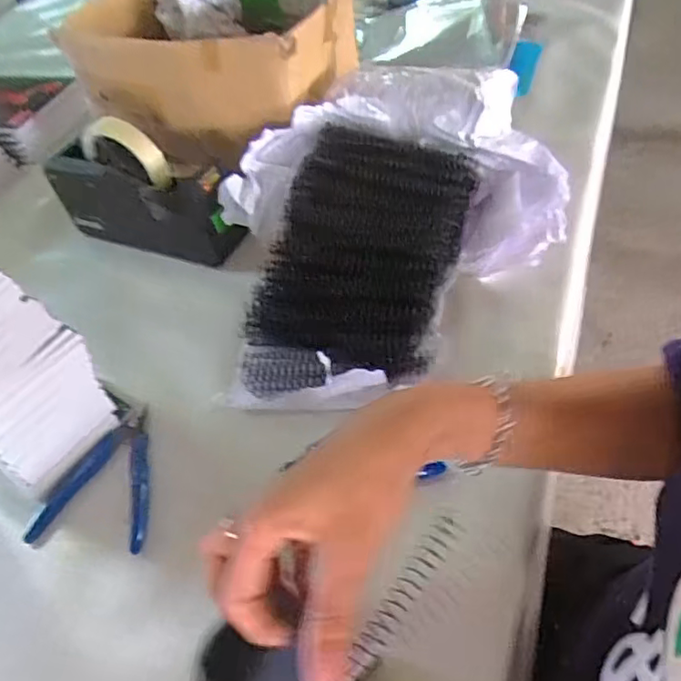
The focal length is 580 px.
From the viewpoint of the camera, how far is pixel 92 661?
0.368 metres

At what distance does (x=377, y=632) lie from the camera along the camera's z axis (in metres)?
0.282

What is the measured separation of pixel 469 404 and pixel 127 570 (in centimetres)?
26.6

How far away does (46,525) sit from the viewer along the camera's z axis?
426 mm

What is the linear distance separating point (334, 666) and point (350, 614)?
35mm

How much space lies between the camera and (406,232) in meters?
0.507

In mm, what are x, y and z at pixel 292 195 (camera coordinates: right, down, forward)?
(-45, -136, 539)

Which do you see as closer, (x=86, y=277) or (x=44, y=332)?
(x=44, y=332)

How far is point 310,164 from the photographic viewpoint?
54.5 cm

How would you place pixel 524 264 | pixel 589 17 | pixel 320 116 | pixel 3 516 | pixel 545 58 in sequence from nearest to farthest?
pixel 3 516
pixel 524 264
pixel 320 116
pixel 545 58
pixel 589 17

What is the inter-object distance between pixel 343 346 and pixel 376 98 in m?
0.246

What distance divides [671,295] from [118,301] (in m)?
1.429

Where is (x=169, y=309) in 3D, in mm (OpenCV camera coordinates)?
(-165, -31, 559)

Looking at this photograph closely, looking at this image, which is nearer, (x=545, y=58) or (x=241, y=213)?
(x=241, y=213)

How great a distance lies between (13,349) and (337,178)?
309 millimetres

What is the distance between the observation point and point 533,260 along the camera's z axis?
19.50 inches

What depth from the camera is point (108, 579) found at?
0.397 m

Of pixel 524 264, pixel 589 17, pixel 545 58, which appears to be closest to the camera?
pixel 524 264

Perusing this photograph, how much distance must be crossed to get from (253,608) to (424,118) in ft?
1.485

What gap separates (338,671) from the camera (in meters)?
0.250

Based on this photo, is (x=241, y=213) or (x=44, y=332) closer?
(x=44, y=332)

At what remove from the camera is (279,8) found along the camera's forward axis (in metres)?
0.730

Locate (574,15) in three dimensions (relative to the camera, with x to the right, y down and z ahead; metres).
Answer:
(0.346, -0.481, 0.843)
